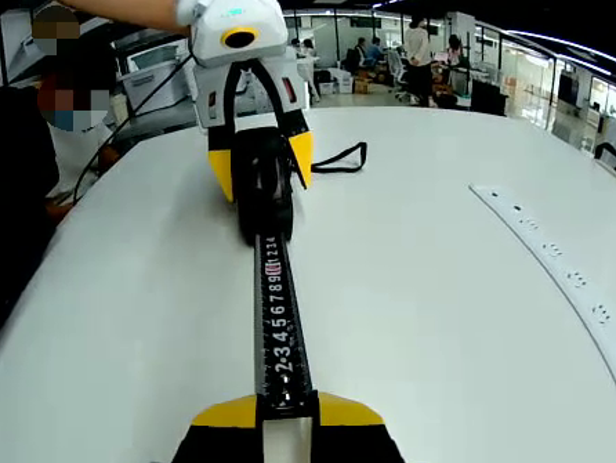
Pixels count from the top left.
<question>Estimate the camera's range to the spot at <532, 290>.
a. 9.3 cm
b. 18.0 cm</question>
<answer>b.</answer>
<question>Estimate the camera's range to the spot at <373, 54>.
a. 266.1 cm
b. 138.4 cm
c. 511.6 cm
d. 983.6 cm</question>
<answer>c.</answer>
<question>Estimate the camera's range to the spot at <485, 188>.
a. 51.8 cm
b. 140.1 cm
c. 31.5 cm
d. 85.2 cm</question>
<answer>c.</answer>
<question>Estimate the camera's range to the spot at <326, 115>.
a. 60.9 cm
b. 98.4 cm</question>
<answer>a.</answer>
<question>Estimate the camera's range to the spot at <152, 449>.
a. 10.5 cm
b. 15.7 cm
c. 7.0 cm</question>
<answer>a.</answer>
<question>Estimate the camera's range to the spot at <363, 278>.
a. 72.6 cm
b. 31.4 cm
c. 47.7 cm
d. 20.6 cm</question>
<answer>d.</answer>
